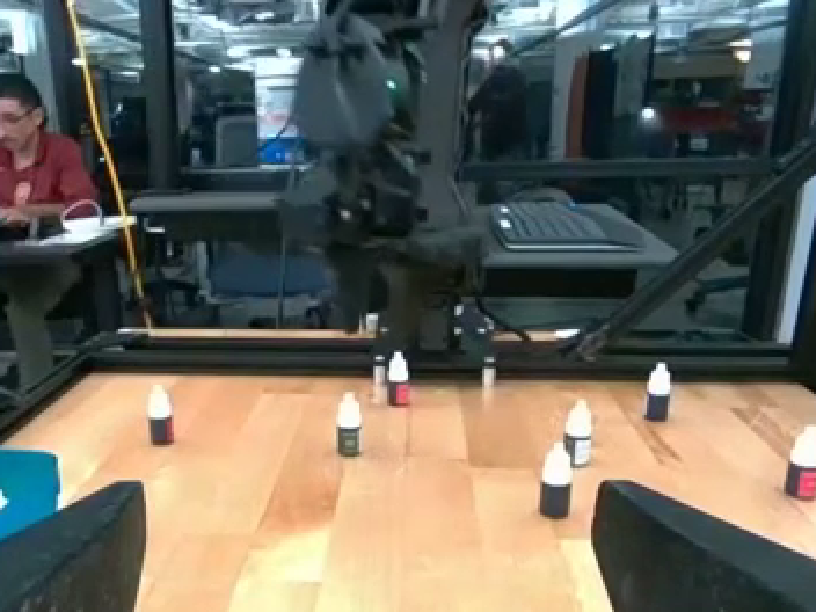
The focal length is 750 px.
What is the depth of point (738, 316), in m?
0.916
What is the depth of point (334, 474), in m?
0.555
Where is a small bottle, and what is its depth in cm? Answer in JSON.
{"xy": [805, 460], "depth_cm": 49.7}
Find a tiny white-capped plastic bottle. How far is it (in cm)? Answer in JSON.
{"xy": [578, 420], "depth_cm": 55.6}
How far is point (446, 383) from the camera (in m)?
0.733
